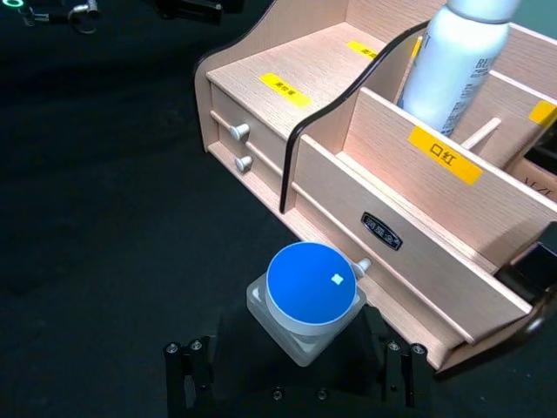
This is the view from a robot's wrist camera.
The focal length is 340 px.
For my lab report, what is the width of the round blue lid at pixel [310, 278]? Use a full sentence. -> Side to side, the width of the round blue lid at pixel [310, 278] is about 5.2cm.
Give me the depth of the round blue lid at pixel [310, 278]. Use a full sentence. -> The picture puts the round blue lid at pixel [310, 278] at a depth of 20.2cm.
